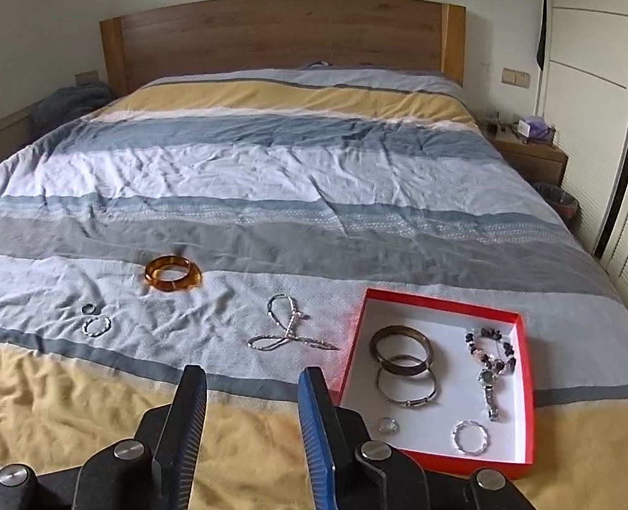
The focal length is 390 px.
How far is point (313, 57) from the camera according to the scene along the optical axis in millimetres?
1709

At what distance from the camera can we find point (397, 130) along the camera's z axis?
4.069ft

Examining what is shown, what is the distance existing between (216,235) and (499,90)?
1845 mm

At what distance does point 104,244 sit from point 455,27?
5.898ft

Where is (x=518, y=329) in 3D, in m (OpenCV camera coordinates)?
(0.259, 0.087, 0.429)

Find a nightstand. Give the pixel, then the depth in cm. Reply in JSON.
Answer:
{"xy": [528, 153], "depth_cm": 156.5}

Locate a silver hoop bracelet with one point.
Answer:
(96, 326)

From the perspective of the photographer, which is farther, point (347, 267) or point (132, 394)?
point (347, 267)

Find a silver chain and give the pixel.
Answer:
(287, 331)

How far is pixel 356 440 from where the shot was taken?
0.283 ft

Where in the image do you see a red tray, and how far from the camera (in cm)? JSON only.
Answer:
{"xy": [526, 391], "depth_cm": 35.9}

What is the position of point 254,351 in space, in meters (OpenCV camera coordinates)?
(-0.068, 0.112, 0.437)

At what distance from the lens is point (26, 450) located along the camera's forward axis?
0.283m

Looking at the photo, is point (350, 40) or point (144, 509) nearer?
point (144, 509)

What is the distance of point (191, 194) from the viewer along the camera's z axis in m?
0.797

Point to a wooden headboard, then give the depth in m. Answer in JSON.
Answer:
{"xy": [281, 34], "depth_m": 1.656}

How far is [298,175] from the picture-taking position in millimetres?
880

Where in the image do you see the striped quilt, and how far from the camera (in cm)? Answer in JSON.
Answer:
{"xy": [244, 177], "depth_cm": 86.4}

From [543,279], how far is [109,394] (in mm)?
653

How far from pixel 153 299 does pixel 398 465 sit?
1.621 ft

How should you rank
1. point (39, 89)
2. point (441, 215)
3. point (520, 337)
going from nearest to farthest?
1. point (520, 337)
2. point (441, 215)
3. point (39, 89)

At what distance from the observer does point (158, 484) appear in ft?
0.203

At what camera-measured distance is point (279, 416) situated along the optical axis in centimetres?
36.6
